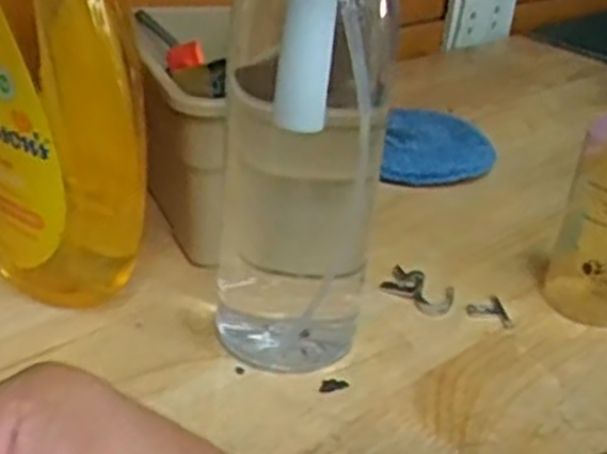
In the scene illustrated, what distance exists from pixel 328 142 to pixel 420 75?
18.37 inches

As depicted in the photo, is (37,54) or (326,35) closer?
(326,35)

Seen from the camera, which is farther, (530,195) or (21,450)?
(530,195)

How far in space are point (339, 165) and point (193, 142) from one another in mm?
86

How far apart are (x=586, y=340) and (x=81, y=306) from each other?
25.2 cm

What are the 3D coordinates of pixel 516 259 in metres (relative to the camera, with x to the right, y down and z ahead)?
(0.124, 0.019, 0.487)

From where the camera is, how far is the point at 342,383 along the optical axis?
374 mm

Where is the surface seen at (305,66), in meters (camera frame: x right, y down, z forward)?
(0.001, -0.063, 0.336)

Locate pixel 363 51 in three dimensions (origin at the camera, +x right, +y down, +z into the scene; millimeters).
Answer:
(23, -68, 333)

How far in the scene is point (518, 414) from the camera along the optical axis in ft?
1.205

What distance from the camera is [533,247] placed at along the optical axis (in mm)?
494

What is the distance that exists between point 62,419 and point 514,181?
0.460 meters

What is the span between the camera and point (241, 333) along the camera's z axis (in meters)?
0.389

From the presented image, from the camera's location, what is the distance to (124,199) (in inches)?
15.87

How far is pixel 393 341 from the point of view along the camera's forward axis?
40.8 cm

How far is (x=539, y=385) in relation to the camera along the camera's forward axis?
38.7cm

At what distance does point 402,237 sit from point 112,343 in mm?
186

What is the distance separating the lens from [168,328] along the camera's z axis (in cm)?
40.2

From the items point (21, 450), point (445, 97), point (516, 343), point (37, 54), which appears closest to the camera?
point (21, 450)

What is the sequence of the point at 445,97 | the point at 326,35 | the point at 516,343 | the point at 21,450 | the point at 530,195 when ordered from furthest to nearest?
the point at 445,97, the point at 530,195, the point at 516,343, the point at 326,35, the point at 21,450

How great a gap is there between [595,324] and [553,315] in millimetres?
26

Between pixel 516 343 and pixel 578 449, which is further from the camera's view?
pixel 516 343

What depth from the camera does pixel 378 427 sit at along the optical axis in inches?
13.81
